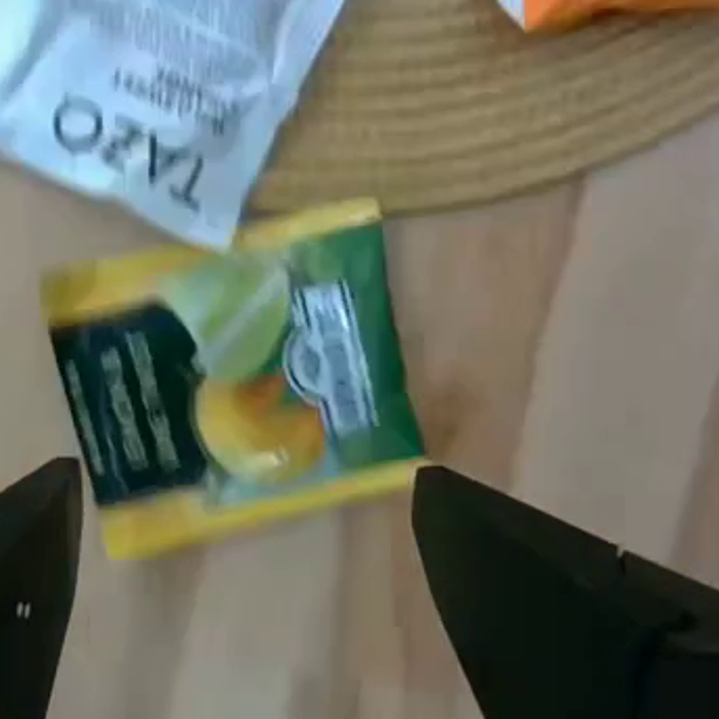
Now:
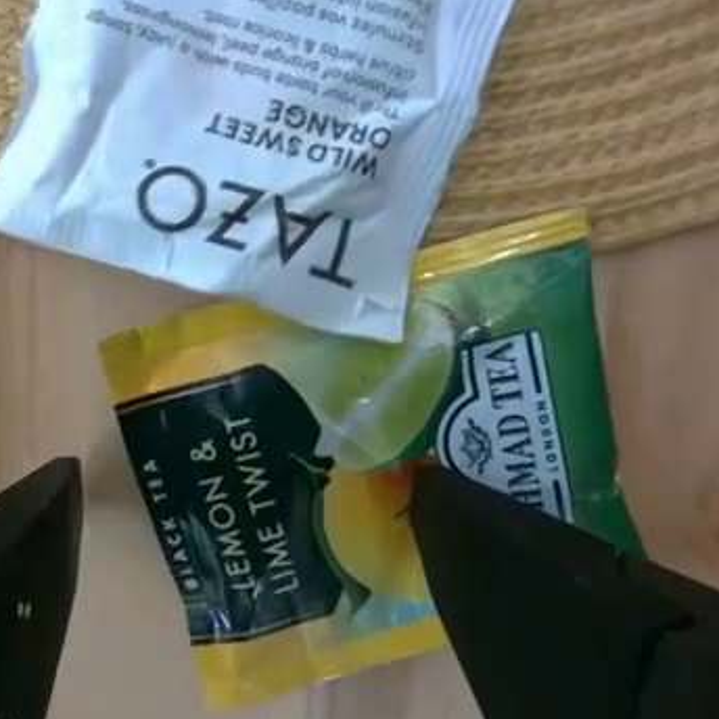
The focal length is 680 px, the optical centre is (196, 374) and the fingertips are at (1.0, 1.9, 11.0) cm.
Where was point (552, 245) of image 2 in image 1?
[359, 225]
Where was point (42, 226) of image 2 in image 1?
out of view
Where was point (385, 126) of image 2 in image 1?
[232, 96]
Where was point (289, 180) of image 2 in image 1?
[163, 122]
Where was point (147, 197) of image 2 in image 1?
[60, 120]
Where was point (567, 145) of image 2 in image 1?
[362, 135]
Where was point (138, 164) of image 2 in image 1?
[58, 95]
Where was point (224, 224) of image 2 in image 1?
[113, 149]
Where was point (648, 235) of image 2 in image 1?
[415, 208]
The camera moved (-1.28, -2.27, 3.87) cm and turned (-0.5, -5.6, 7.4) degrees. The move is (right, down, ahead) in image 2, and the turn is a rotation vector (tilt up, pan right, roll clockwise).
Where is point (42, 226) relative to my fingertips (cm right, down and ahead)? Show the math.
In image 1: out of view, so can't triangulate
Estimated depth: about 9.6 cm
Right of the camera = (x - centre x) * depth / focal length = (42 - 196) * 9.6 / 680 = -2.2 cm
Down from the camera = (y - centre y) * depth / focal length = (226 - 374) * 9.6 / 680 = -2.1 cm
From the fingertips = (right, down, depth) - fingertips = (-2.2, -2.1, 9.6) - (1.0, 1.9, 11.0) = (-3.2, -4.0, -1.4) cm
Between the fingers? no
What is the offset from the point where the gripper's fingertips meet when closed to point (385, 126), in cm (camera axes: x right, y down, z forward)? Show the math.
In image 1: (232, 96)
Lens distortion: small
Without the rotation = (232, 96) rotated by (0.5, 5.6, -7.4) degrees = (262, 80)
Parallax in x = 262 - 385 = -123 px
Pixels from centre = 262 - 196 = 66 px
Depth = (focal length * move right - pixels from centre * move ahead) / parallax = (680 * (-1.28) - 66 * 3.87) / (-123) = (-870.4 - 255.42) / (-123) = -1125.82 / (-123) = 9.2 cm
Right of the camera = (x - centre x) * depth / focal length = (385 - 196) * 9.2 / 680 = 2.6 cm
Down from the camera = (y - centre y) * depth / focal length = (126 - 374) * 9.2 / 680 = -3.4 cm
From the fingertips = (right, down, depth) - fingertips = (2.6, -3.4, 9.2) - (1.0, 1.9, 11.0) = (1.6, -5.3, -1.8) cm
Between the fingers? no
